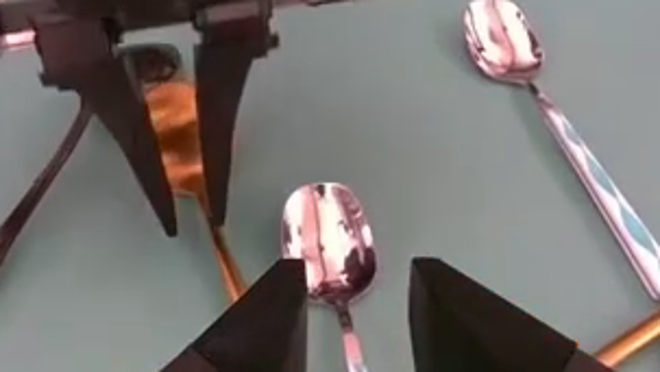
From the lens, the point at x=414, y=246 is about 29.7 cm away.
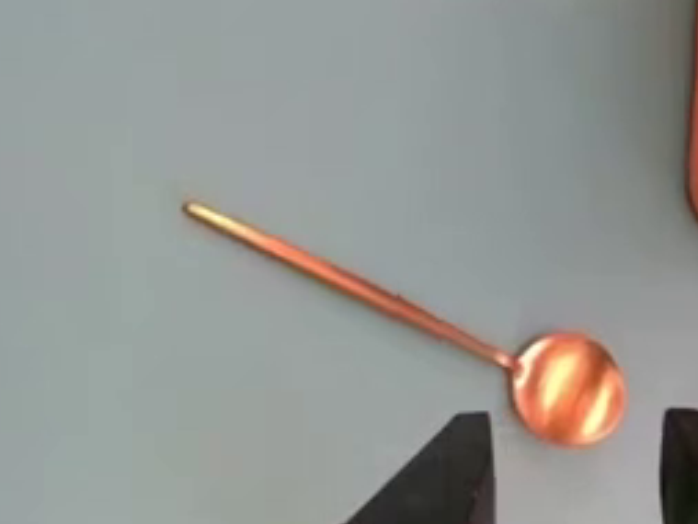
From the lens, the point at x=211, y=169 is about 31.2 cm away.
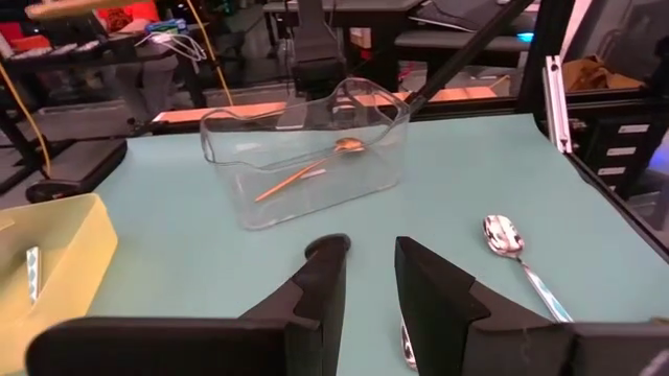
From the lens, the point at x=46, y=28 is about 179.0 cm away.
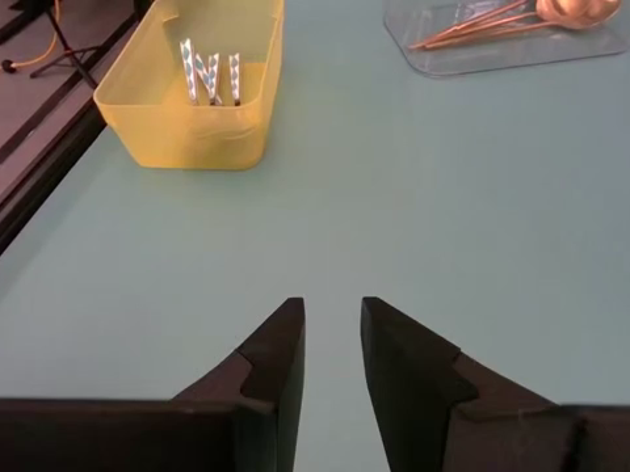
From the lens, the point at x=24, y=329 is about 26.0 cm away.
